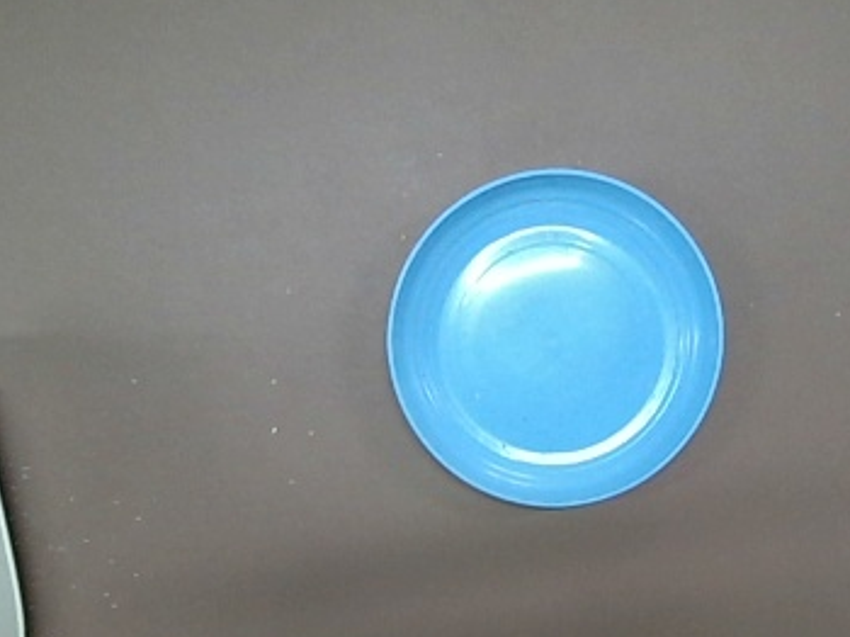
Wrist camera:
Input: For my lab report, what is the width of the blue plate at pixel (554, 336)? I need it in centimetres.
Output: 20 centimetres.
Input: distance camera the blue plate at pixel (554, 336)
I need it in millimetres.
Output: 570 millimetres.
